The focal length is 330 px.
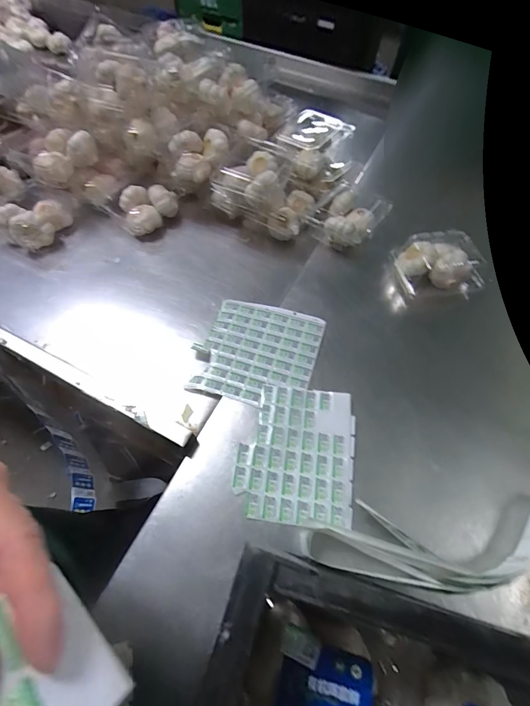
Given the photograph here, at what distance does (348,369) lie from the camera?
48.9cm

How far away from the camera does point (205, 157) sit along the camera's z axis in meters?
0.591

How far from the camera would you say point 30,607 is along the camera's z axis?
113 millimetres

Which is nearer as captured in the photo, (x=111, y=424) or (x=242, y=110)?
(x=242, y=110)

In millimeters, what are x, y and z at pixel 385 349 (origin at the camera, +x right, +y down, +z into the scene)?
(189, -5, 511)

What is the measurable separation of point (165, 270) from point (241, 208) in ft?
0.576

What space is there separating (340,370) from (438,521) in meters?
0.221

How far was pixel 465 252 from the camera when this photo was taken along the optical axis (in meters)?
0.545

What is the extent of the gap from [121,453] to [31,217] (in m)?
0.839

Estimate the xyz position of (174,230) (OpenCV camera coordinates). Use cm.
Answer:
(-17.4, -23.5, 62.8)

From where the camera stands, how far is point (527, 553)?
0.361 meters

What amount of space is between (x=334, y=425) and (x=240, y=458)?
12.9cm

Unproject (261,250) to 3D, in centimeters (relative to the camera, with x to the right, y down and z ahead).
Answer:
(-0.6, -19.6, 62.5)

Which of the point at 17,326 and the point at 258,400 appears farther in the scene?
the point at 17,326

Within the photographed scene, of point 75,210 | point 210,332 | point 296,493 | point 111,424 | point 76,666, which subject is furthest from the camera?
point 111,424

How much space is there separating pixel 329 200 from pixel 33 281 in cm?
54.3

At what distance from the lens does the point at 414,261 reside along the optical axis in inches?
21.30

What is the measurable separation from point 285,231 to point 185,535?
0.491 m

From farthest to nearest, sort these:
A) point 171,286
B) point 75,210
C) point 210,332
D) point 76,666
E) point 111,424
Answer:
point 111,424 > point 75,210 > point 171,286 > point 210,332 > point 76,666

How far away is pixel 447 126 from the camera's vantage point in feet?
2.533

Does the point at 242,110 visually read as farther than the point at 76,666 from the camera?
Yes

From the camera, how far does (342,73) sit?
37.69 inches

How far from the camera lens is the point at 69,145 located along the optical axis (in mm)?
557
